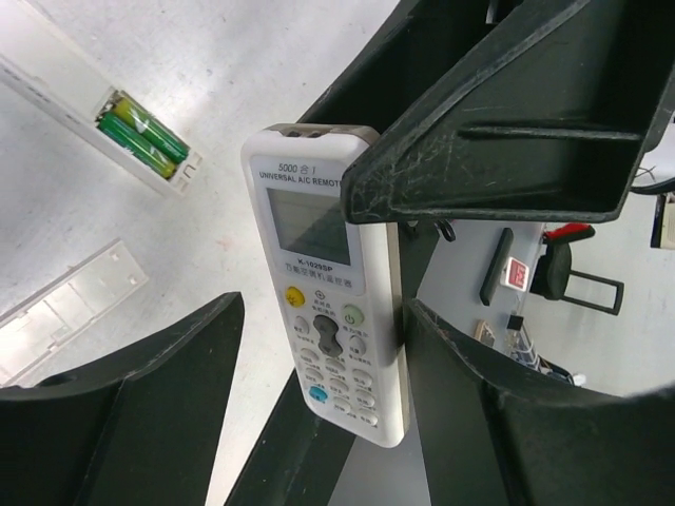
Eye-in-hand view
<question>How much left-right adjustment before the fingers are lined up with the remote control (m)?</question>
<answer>Right 0.005 m.</answer>
